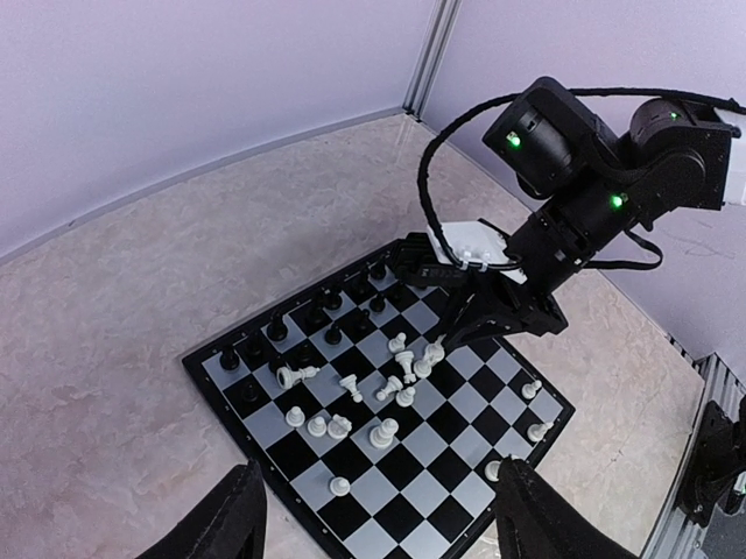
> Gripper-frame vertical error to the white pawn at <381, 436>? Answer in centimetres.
16.5 centimetres down.
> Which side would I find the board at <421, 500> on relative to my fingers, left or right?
Right.
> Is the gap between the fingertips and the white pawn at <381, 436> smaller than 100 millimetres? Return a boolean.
False
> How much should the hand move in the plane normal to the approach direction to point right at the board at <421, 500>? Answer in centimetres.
3.8 centimetres right, 21.1 centimetres down.
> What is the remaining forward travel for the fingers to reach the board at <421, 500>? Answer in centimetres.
13.3 centimetres.
